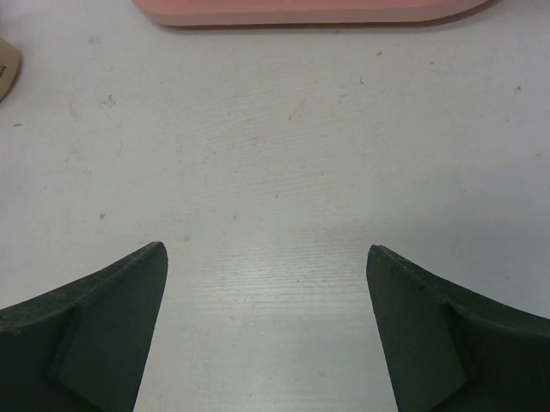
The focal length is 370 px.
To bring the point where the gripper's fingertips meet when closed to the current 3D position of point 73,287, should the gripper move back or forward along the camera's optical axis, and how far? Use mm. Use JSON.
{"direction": "back", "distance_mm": 54}

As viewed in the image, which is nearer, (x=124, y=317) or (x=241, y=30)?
(x=124, y=317)

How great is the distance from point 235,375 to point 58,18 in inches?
18.51

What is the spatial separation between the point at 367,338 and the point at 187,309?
0.438ft

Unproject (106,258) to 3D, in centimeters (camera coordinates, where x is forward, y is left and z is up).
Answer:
(32.1, 14.5, -4.6)

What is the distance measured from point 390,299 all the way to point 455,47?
25.0cm

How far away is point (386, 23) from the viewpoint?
1.027 feet

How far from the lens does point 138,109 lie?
366mm

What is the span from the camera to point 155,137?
0.349 m

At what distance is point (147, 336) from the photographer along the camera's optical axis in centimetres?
12.6

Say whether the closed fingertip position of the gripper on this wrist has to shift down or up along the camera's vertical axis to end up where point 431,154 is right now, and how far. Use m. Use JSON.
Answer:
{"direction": "up", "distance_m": 0.055}

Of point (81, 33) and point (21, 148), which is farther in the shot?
point (81, 33)

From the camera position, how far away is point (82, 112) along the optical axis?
1.277 ft

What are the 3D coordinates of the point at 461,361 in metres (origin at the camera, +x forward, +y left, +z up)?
(0.076, -0.038, -0.032)

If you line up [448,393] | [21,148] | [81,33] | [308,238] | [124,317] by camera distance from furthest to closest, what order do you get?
[81,33]
[21,148]
[308,238]
[124,317]
[448,393]

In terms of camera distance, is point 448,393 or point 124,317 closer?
point 448,393

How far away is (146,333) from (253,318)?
0.149 meters

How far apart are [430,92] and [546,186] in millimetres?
103

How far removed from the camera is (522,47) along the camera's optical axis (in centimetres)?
27.2

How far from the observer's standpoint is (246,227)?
0.957ft

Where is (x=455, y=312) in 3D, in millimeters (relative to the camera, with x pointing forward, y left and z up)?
(80, -39, -23)

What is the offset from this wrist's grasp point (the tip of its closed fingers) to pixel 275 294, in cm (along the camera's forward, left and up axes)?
(11.9, -0.4, -4.6)

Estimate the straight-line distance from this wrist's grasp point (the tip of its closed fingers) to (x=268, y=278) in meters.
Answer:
0.129

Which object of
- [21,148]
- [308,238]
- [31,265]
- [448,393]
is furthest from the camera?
[21,148]

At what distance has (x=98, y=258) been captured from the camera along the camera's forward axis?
32.3 centimetres

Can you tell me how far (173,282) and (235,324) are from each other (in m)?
0.063

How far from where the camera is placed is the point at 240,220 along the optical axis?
295mm
